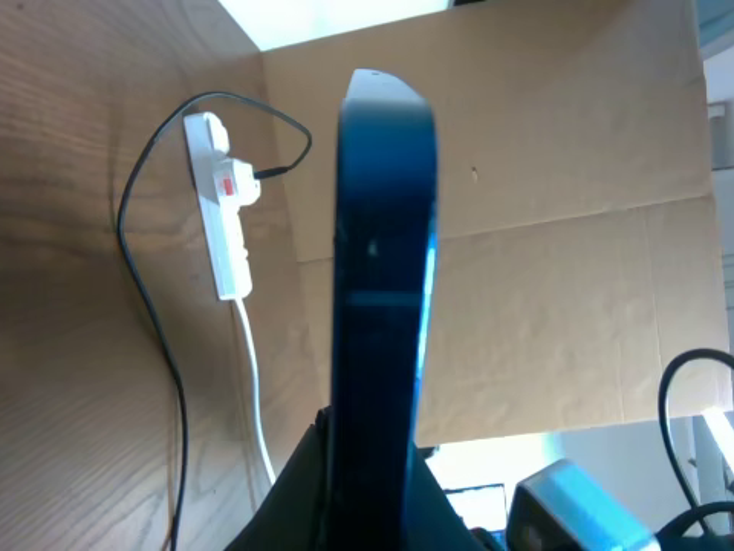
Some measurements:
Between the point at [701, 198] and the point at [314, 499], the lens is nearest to the point at [314, 499].
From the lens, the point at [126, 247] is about 0.38 m away.
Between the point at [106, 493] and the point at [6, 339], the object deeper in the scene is the point at [106, 493].
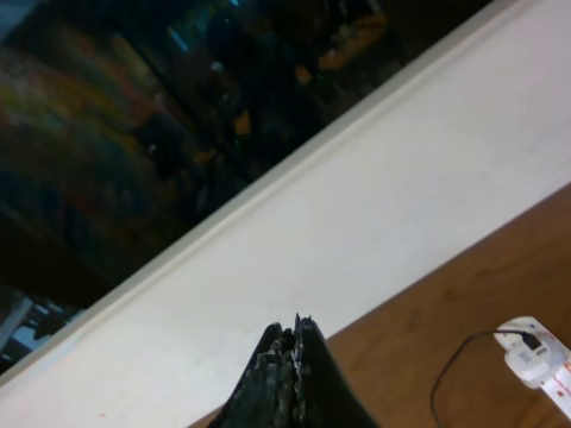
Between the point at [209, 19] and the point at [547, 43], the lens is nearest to the point at [547, 43].
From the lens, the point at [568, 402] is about 0.49 m away.
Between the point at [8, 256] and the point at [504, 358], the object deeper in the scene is the point at [8, 256].
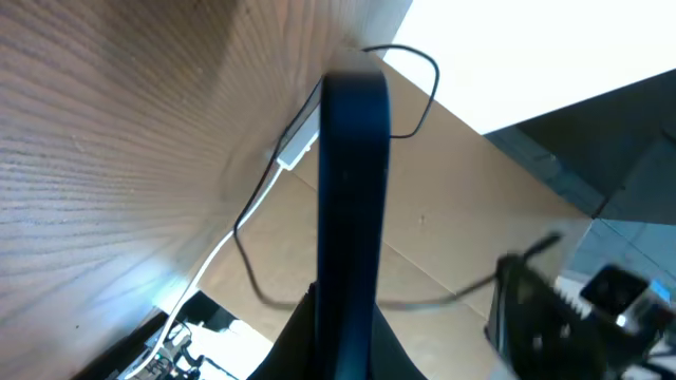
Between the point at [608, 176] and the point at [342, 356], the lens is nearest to the point at [342, 356].
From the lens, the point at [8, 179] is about 0.11 m away.
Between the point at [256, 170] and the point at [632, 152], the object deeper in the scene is the point at [632, 152].
